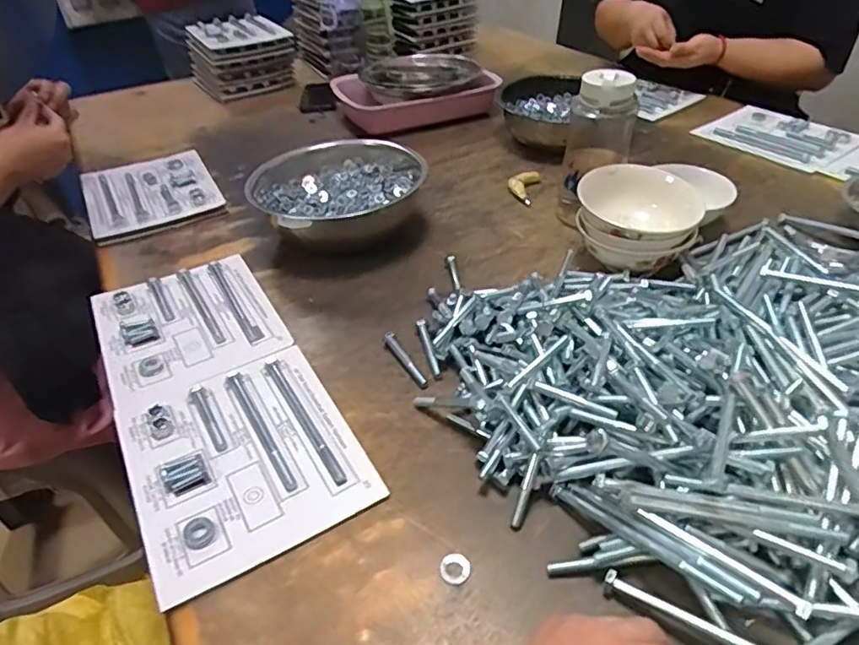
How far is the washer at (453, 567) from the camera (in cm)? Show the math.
Edge pixels: (455, 552), (455, 586)
Actual size ≈ 2.6 cm
Size in the image = 586 − 552 = 34 px
Focal length ≈ 560 px
Depth = focal length × actual size ÷ size in the image = 560 × 2.6 ÷ 34 = 42.8 cm
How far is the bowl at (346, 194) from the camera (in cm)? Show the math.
Edge pixels: (244, 184), (422, 184)
Actual size ≈ 25.6 cm
Size in the image = 422 − 244 = 178 px
Depth = focal length × actual size ÷ size in the image = 560 × 25.6 ÷ 178 = 80.5 cm
